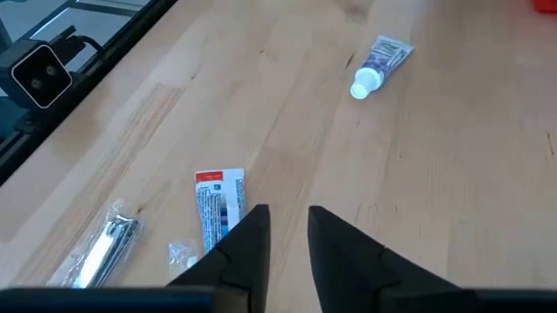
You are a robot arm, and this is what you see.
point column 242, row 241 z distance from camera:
76 mm
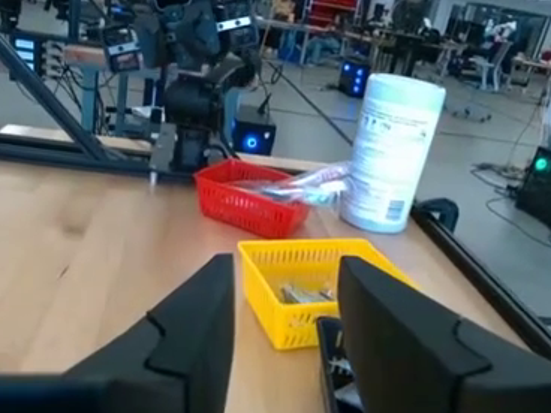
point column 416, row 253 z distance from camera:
686 mm
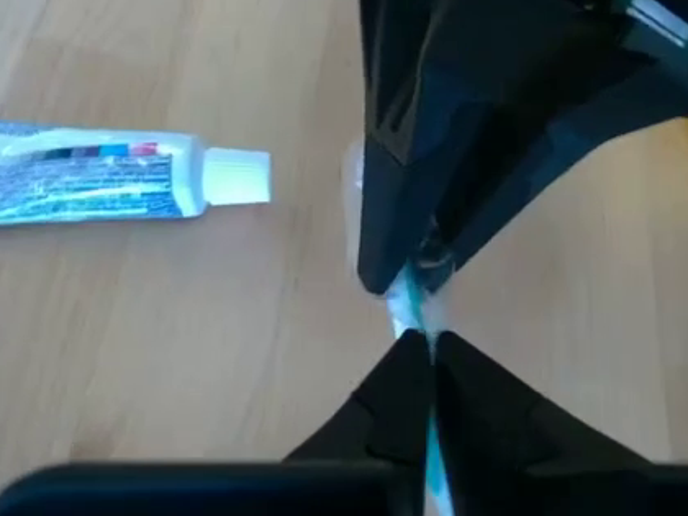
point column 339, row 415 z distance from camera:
69 mm
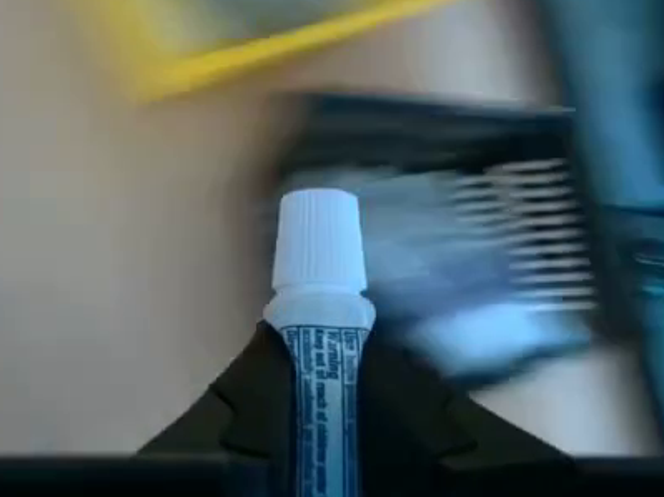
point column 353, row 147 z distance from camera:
222 mm
